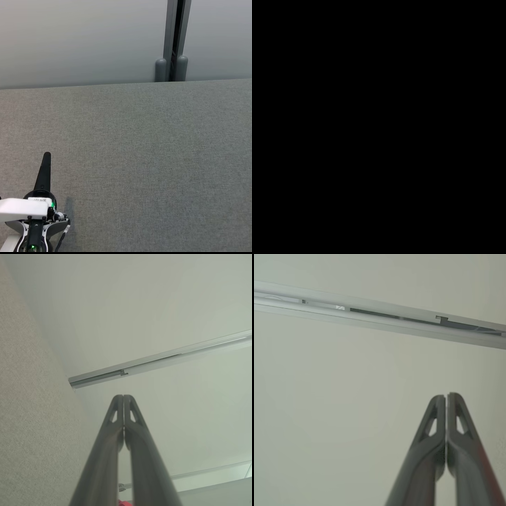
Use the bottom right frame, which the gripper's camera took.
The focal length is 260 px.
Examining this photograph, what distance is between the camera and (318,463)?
1.023 m

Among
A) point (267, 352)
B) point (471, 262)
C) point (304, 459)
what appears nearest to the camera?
point (471, 262)

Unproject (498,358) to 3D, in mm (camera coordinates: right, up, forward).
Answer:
(348, 67, 712)

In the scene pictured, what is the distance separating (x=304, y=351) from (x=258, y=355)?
14.8 cm

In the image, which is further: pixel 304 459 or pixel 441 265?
pixel 304 459

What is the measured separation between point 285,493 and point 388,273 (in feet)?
3.052

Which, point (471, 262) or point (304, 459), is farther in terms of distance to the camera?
point (304, 459)

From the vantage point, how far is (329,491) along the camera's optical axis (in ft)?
3.523

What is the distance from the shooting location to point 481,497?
5.8 centimetres

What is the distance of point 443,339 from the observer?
732 millimetres

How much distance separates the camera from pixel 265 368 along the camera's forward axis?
897 mm

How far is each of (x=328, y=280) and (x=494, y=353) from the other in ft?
1.653

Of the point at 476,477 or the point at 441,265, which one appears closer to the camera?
the point at 476,477

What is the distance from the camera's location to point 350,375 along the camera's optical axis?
84.5 centimetres

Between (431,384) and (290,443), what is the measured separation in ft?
1.803

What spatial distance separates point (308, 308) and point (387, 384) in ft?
1.008

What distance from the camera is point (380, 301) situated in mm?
725

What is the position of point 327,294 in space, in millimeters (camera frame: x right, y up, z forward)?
(-136, 233, 749)

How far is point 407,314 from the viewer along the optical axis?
723 mm

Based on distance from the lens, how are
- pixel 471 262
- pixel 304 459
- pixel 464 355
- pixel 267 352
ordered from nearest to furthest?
1. pixel 471 262
2. pixel 464 355
3. pixel 267 352
4. pixel 304 459

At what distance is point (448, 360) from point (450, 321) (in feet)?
0.380

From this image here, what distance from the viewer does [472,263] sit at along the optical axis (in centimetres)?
62.3

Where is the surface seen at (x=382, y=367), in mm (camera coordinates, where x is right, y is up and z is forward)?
(11, 40, 808)
